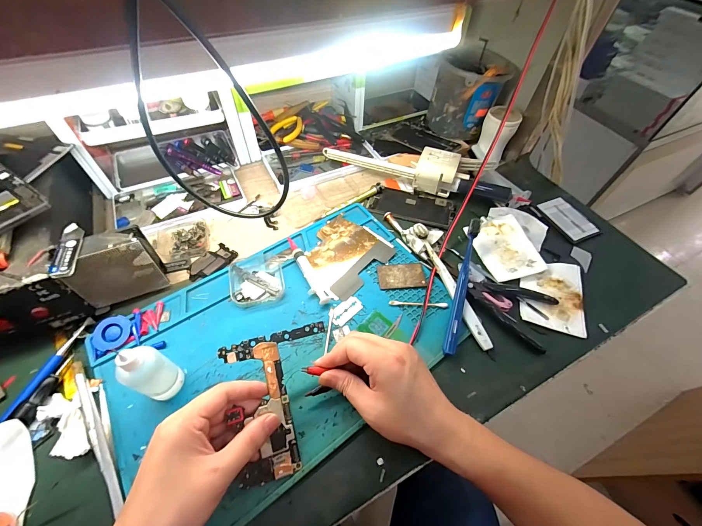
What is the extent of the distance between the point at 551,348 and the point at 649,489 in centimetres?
86.0

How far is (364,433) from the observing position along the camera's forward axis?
29.5 cm

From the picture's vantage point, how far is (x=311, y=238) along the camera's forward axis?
0.429m

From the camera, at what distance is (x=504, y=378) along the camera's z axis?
331 mm

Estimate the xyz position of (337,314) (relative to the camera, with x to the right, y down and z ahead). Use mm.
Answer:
(-16, 61, 368)

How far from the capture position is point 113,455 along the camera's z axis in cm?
27.4

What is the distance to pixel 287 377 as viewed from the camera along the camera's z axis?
32.2cm

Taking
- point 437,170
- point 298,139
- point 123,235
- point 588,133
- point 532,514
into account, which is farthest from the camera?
point 588,133

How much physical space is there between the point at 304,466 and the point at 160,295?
0.256 meters

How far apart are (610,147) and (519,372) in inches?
39.59

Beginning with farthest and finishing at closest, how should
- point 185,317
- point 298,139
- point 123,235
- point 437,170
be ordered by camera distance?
1. point 298,139
2. point 437,170
3. point 185,317
4. point 123,235

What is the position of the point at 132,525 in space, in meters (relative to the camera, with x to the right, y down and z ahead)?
(-0.141, 0.169, 0.197)

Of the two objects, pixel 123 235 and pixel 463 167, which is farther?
pixel 463 167

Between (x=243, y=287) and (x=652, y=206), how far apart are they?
251.2cm

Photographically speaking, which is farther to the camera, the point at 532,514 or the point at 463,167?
the point at 463,167

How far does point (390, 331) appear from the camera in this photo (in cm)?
35.6

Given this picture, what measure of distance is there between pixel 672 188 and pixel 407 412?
7.906 ft

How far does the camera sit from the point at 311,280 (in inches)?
15.12

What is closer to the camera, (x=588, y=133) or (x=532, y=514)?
(x=532, y=514)

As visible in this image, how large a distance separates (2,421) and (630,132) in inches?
55.23

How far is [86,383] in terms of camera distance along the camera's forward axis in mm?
309

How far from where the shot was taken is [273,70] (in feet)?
1.435

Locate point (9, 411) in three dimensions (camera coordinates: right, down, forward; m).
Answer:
(-0.318, 0.139, 0.285)
